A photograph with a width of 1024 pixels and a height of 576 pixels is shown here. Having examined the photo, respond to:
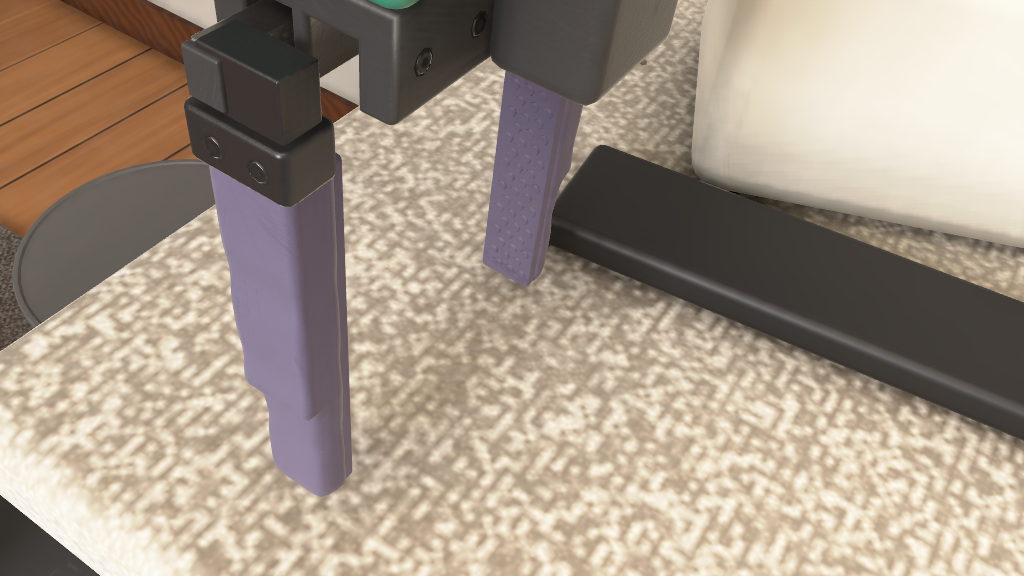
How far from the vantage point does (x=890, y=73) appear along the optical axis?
0.285 meters

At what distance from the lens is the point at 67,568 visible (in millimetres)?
716

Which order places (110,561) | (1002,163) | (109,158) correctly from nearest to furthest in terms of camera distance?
1. (110,561)
2. (1002,163)
3. (109,158)

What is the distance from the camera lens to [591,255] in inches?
11.78

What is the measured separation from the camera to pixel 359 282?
0.288m

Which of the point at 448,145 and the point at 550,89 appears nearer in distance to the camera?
the point at 550,89

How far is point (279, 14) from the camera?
0.469 ft

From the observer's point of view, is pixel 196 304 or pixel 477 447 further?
pixel 196 304

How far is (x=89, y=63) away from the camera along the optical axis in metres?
1.592

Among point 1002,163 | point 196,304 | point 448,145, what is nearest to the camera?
point 196,304

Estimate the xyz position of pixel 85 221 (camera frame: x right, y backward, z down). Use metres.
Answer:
(-0.430, -0.905, -0.067)

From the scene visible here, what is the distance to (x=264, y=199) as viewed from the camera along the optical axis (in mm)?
147

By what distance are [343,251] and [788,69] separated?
0.184m

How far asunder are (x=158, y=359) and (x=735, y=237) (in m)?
0.185

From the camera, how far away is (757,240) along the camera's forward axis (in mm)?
299

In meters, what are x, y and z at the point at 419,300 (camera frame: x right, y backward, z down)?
(-0.029, -0.285, 0.004)

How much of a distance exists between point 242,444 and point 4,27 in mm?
1721

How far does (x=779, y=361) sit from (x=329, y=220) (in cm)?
17.4

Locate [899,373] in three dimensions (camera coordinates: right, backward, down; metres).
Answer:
(0.117, -0.272, 0.026)

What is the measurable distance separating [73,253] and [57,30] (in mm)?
984

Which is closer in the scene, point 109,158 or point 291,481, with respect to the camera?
point 291,481

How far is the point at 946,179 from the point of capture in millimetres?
308

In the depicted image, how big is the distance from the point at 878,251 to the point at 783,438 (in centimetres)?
8.2
